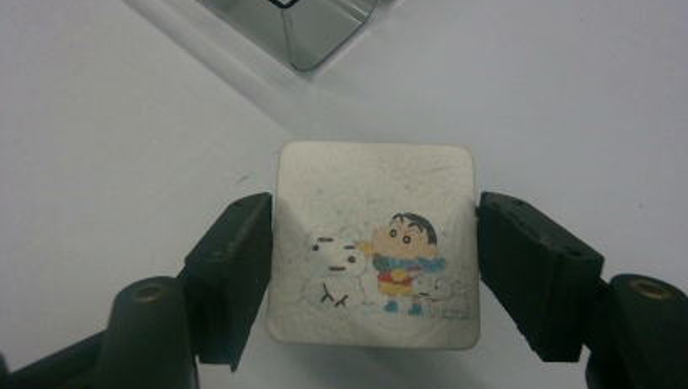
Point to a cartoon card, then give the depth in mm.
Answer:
(375,248), 94 mm

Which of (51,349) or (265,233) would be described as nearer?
(265,233)

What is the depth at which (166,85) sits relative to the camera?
174 mm

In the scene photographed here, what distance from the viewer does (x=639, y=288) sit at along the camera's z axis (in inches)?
2.46

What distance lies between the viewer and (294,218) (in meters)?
0.097

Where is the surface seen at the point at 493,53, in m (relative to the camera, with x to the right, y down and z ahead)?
(0.074, -0.071, 0.183)

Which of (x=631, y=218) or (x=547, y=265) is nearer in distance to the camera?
(x=547, y=265)

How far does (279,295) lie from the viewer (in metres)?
0.092

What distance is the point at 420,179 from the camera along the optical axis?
9.8cm

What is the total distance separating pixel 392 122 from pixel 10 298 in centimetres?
16.8

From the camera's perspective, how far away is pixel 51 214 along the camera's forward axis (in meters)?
0.150

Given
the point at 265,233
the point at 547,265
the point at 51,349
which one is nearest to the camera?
the point at 547,265

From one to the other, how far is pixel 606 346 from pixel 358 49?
0.160 metres

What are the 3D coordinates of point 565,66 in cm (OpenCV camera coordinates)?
(10.9, -6.3, 18.0)

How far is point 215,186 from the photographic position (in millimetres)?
156

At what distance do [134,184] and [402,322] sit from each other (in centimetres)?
12.9

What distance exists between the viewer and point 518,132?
0.167 m

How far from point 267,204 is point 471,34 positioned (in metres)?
0.152
